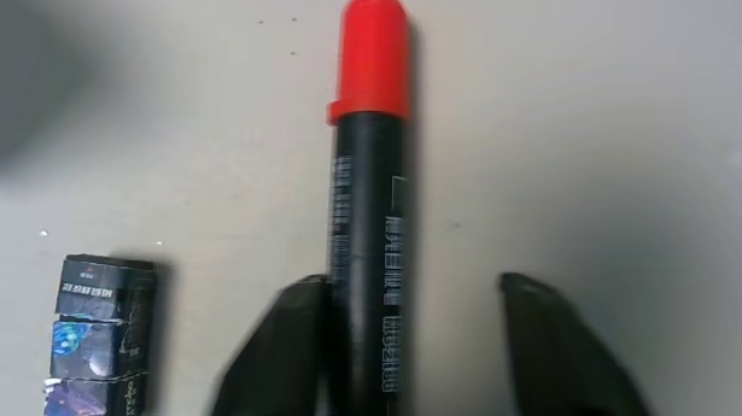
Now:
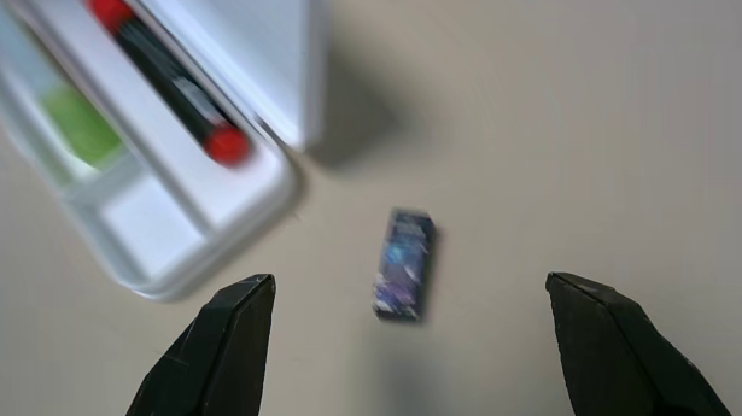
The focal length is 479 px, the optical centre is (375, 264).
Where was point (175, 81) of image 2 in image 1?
out of view
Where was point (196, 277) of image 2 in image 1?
out of view
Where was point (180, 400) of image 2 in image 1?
on the gripper
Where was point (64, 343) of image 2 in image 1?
out of view
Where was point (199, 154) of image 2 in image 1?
out of view
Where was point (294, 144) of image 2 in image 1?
out of view
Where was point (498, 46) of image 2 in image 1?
out of view
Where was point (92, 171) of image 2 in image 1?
out of view
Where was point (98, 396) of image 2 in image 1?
out of view
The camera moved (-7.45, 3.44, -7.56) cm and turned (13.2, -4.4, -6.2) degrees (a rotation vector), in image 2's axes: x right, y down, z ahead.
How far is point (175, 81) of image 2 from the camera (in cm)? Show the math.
Match in image 1: out of view, so can't triangulate
Depth by eye: about 21.1 cm
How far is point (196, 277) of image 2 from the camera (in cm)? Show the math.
Match in image 1: out of view, so can't triangulate
Depth by eye: about 20.8 cm
